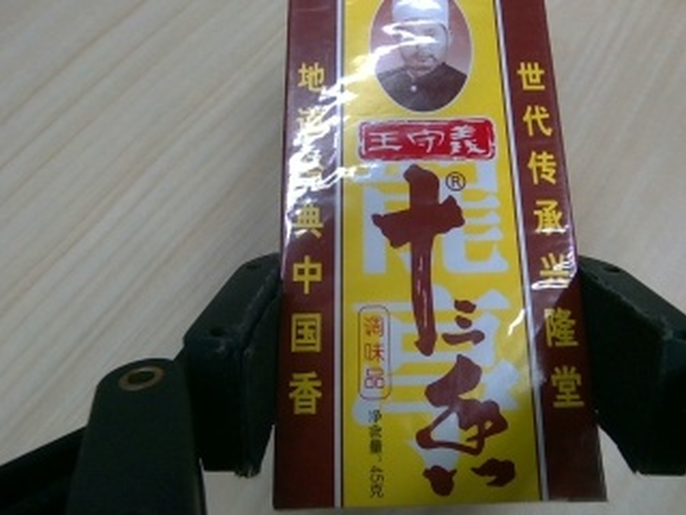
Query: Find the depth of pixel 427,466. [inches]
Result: In camera coordinates, pixel 427,466 has a depth of 2.8 inches.
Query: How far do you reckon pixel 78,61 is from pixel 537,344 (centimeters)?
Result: The actual distance between pixel 78,61 and pixel 537,344 is close to 18.0 centimeters.
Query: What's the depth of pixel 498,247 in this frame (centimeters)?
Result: The camera sees pixel 498,247 at a depth of 8.0 centimeters.
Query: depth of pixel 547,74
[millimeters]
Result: The depth of pixel 547,74 is 87 millimeters.
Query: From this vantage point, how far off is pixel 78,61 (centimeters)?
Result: Pixel 78,61 sits 17.3 centimeters from the camera.
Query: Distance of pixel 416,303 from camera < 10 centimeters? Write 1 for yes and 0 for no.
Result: 1
